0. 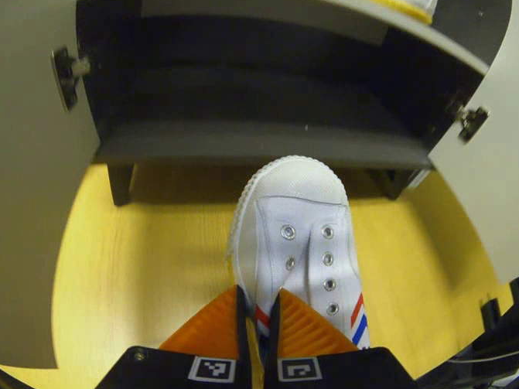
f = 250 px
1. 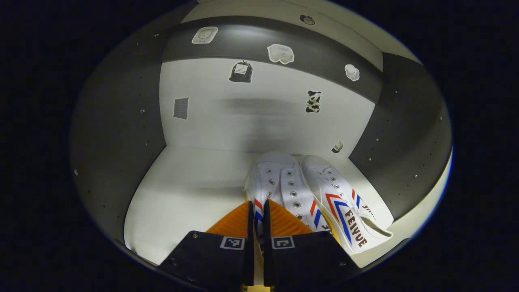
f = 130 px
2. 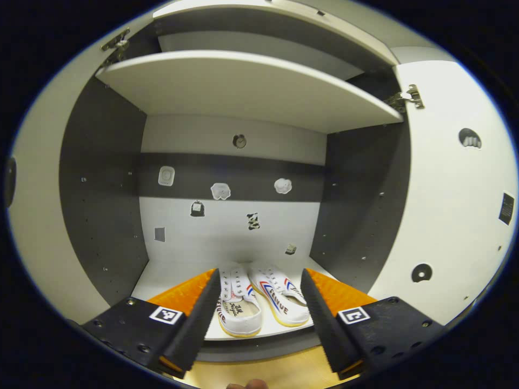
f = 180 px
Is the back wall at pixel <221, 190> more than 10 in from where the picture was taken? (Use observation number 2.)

Yes.

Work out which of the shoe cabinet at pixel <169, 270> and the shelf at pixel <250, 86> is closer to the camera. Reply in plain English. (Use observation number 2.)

The shelf sits closer.

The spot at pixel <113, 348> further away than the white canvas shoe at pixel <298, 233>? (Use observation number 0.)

Yes.

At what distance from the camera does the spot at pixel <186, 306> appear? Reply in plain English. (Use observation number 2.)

About 3.0 in from the camera.

